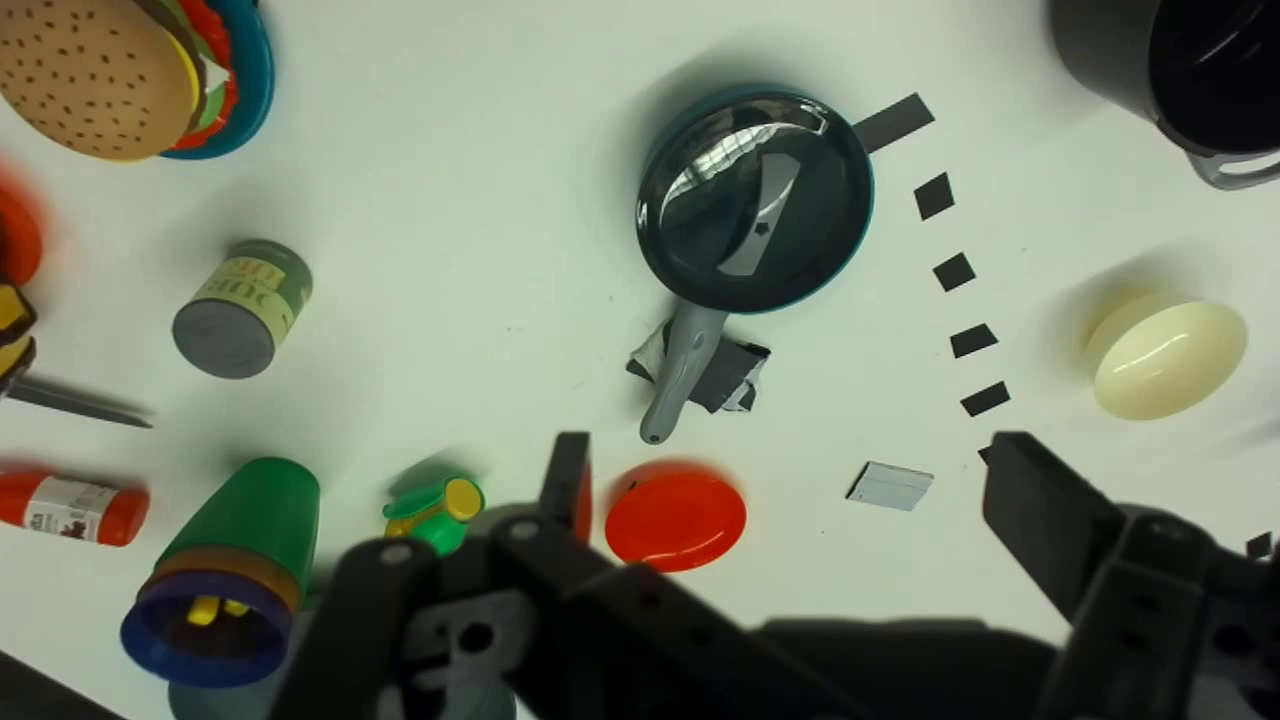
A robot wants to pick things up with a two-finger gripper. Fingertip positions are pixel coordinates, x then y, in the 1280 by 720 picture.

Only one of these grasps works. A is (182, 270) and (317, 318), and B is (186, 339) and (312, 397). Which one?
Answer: A

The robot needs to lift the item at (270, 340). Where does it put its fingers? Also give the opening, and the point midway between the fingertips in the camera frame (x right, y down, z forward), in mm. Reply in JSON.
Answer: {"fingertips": [[180, 268], [309, 341]], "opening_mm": 64, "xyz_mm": [-193, -27, 358]}

